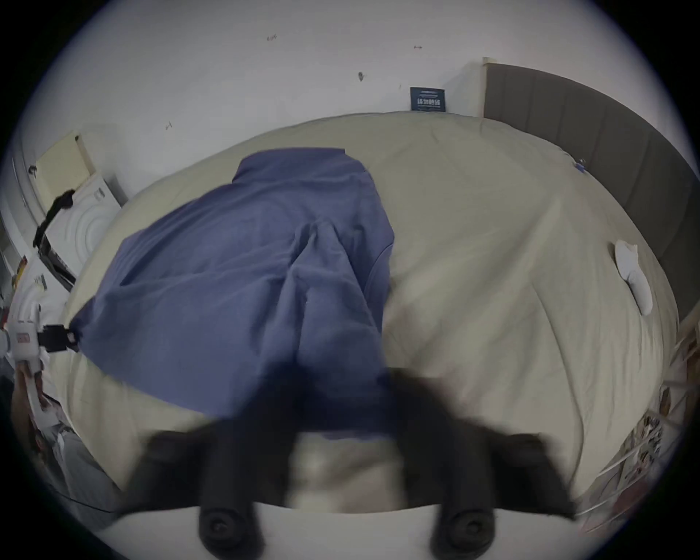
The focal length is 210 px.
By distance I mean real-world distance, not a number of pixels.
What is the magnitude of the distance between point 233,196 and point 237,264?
0.136m

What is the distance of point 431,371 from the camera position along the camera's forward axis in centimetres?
11.8

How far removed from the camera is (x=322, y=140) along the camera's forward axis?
408mm

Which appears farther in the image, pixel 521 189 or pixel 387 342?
pixel 521 189

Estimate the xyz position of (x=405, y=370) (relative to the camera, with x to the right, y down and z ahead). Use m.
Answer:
(0.036, 0.057, 0.121)

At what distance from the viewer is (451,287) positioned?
0.152 meters

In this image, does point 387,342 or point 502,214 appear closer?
point 387,342

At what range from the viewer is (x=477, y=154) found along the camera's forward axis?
30.5 centimetres

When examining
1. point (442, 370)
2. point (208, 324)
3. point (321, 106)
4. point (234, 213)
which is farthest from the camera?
point (321, 106)

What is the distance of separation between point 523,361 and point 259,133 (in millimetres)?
1126

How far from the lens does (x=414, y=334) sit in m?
0.135

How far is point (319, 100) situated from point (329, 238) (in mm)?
916

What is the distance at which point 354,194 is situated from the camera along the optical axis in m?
0.210

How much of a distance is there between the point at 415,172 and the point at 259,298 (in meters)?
0.262

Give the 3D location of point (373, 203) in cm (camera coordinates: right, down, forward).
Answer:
(2.4, -7.7, 19.8)

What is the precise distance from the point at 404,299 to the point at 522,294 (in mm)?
110

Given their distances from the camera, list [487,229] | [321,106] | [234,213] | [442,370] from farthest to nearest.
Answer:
[321,106]
[234,213]
[487,229]
[442,370]

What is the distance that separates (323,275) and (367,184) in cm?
13.5

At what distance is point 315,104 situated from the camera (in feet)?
2.263

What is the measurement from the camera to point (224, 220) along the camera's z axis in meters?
0.218

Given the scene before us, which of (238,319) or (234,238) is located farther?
(234,238)

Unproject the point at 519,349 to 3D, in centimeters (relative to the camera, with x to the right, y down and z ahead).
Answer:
(12.6, 5.2, 11.5)

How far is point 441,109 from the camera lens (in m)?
0.710
